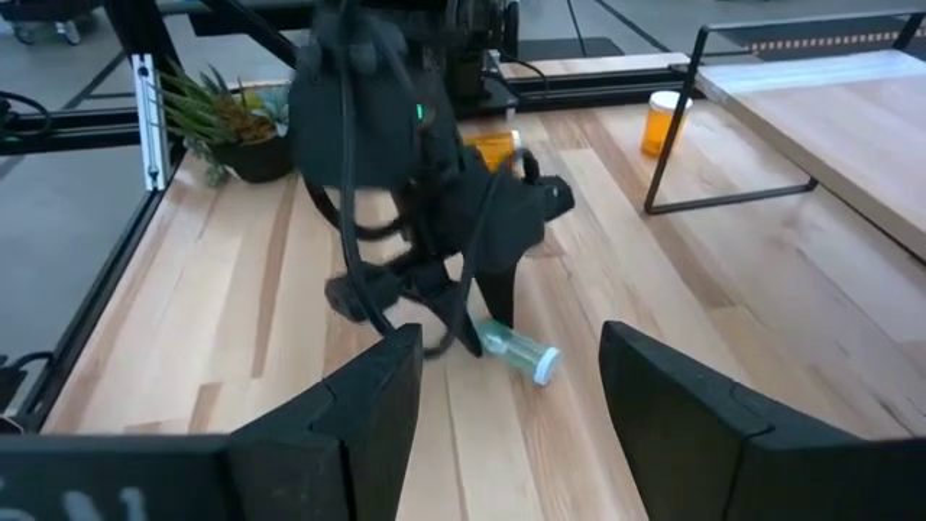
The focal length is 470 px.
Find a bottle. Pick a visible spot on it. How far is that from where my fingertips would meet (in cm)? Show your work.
Where the fingertips would meet: at (514, 343), depth: about 10.9 cm
Bottle: at (531, 356), depth: about 33.2 cm
Forward = object depth - fingertip depth = 33.2 - 10.9 = 22.3 cm
Right of the fingertips: about 3.4 cm
Down from the fingertips: about 4.7 cm
Straight-line distance = sqrt(forward^2 + right^2 + down^2) = sqrt(22.3^2 + 3.4^2 + 4.7^2) = 23.0 cm
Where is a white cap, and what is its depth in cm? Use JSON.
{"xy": [663, 99], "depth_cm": 53.3}
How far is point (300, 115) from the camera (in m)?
0.21
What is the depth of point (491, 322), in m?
0.36
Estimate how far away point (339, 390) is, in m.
0.07
